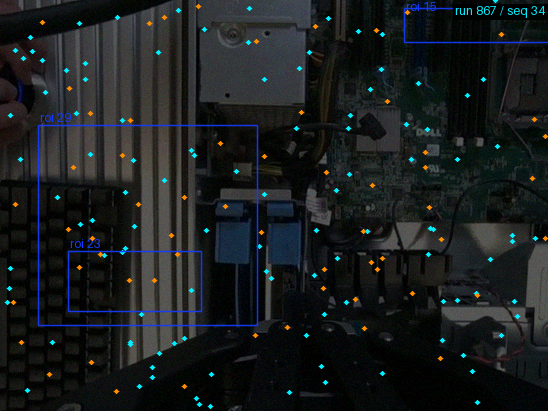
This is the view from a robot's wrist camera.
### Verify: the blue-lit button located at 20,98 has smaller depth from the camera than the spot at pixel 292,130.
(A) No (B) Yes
A

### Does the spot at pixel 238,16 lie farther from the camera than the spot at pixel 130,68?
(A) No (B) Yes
A

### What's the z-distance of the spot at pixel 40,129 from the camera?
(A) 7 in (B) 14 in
B

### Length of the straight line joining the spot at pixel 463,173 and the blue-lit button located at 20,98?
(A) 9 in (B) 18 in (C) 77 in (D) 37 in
B

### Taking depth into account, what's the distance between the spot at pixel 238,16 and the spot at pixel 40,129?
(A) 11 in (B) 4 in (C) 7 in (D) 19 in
A

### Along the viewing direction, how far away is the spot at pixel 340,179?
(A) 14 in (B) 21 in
A

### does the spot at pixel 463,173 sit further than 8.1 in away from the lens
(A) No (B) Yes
B

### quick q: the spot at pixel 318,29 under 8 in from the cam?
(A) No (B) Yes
A

